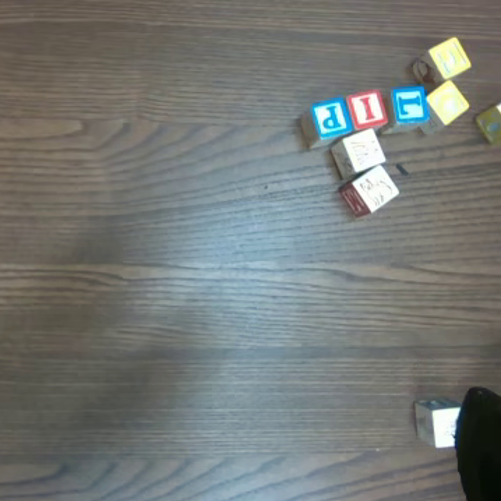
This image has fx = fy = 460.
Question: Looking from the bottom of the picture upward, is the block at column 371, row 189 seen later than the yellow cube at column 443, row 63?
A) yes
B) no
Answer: B

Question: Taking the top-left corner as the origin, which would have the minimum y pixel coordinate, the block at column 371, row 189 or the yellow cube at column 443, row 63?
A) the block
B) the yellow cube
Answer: B

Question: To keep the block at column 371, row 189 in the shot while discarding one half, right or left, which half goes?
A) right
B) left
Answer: B

